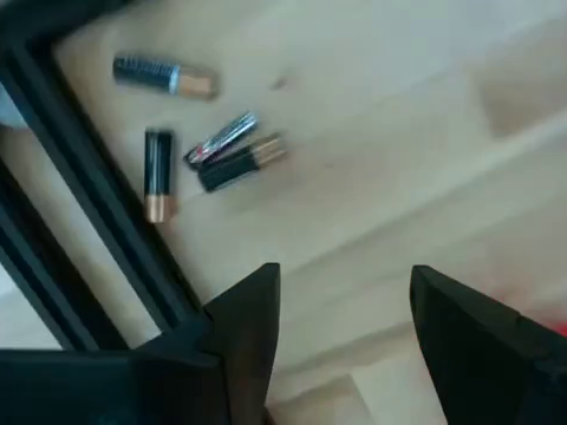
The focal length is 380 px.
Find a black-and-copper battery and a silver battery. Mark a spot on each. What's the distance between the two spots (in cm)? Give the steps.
Black-and-copper battery: at (158, 137), depth ~ 19.8 cm
Silver battery: at (242, 125), depth ~ 19.9 cm
Offset across the image ~ 4.4 cm
Depth offset = 19.9 - 19.8 = 0.1 cm
Straight-line distance = sqrt(offset across the image**2 + depth offset**2) = sqrt(4.4**2 + 0.1**2) = 4.4 cm
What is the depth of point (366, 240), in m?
0.22
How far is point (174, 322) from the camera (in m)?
0.21
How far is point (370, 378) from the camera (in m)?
0.24
